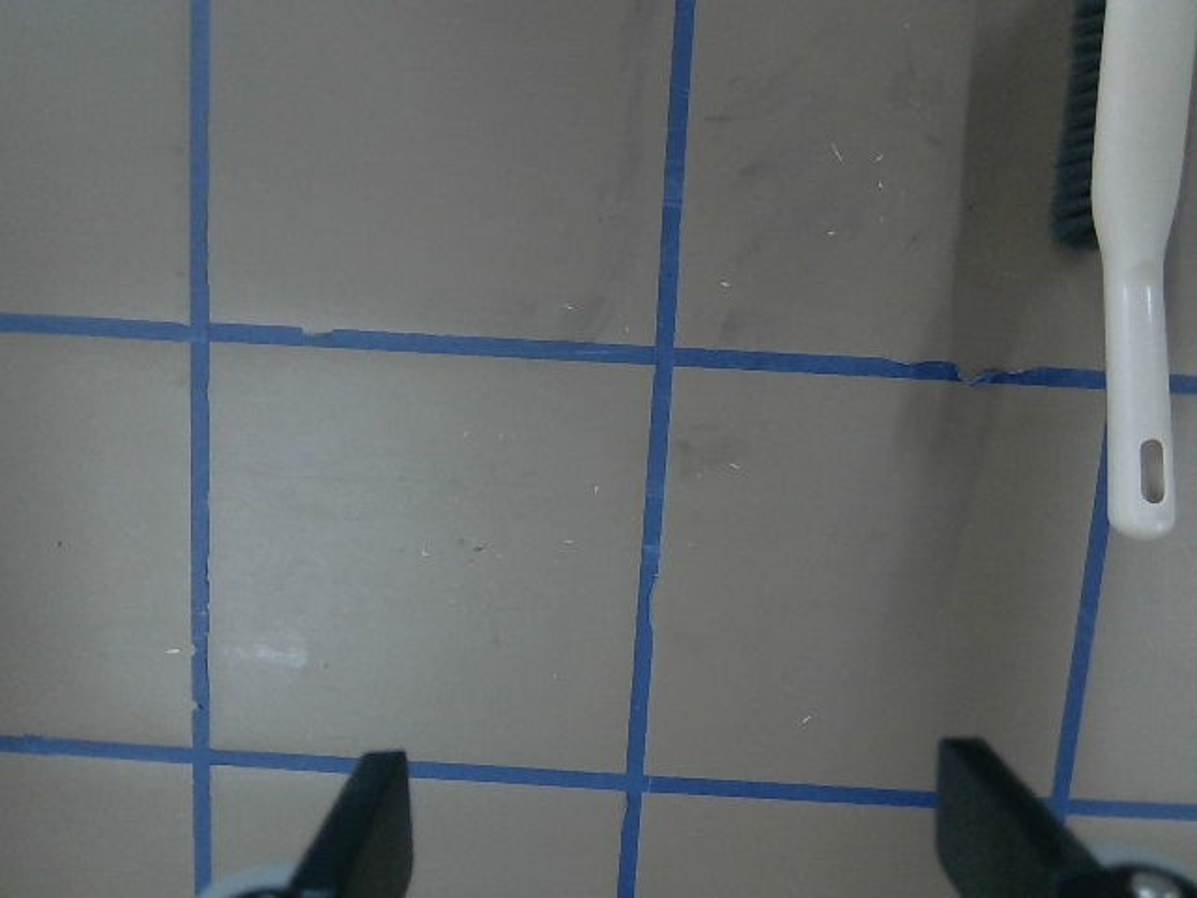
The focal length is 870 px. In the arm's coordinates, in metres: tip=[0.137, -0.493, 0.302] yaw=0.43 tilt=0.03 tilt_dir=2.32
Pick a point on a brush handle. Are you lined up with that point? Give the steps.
Brush handle: pixel (1149, 36)
Spot straight below the gripper: (635, 517)
Error right in the image ≈ 0.227 m
Error up in the image ≈ 0.218 m
Image right, in the arm's axes = (cos(yaw), sin(yaw)) = (cos(0.43), sin(0.43)) = (0.909, 0.417)
Image up, in the arm's axes = (-sin(yaw), cos(yaw)) = (-0.417, 0.909)
Move = error right * image right + error up * image up = 0.227 * (0.909, 0.417) + 0.218 * (-0.417, 0.909) = (0.115, 0.293) m
Goal = tip + move = (0.137, -0.493) + (0.115, 0.293) = (0.252, -0.200) m
Length of the move = sqrt(0.115^2 + 0.293^2) = 0.315 m
Lined up (within 0.02 m)? 0.315 >= 0.02, so no
